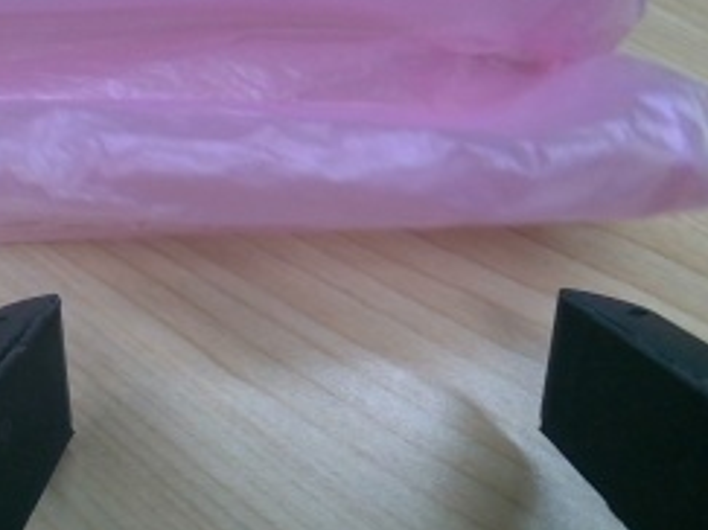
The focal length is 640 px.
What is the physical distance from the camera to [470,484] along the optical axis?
0.386 ft

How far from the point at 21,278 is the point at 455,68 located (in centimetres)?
10.2

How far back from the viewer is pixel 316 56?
142 mm

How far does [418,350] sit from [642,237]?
6.1 centimetres

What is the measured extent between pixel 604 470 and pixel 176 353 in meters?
0.075

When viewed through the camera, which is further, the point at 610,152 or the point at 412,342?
the point at 412,342

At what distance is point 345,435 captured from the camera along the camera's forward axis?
0.118m

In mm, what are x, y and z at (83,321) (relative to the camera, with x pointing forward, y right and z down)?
(120, -54, 11)

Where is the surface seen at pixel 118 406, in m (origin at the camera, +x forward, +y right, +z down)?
(0.112, -0.044, 0.026)

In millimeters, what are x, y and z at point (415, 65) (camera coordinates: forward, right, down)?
(145, 13, -44)

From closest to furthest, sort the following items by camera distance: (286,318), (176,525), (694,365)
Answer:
(694,365), (176,525), (286,318)

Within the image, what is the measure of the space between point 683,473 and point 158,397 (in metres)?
0.083

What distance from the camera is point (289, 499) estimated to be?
0.361 feet

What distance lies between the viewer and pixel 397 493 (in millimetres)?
114

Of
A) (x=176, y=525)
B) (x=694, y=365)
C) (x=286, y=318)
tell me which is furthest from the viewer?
(x=286, y=318)

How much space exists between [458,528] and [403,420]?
0.021m

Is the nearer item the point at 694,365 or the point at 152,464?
the point at 694,365

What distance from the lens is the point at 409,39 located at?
0.142m

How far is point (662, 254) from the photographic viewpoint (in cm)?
15.1

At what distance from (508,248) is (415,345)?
0.107ft

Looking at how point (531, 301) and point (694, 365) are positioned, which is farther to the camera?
point (531, 301)

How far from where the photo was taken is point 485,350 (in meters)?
0.131

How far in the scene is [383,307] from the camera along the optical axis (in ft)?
0.434
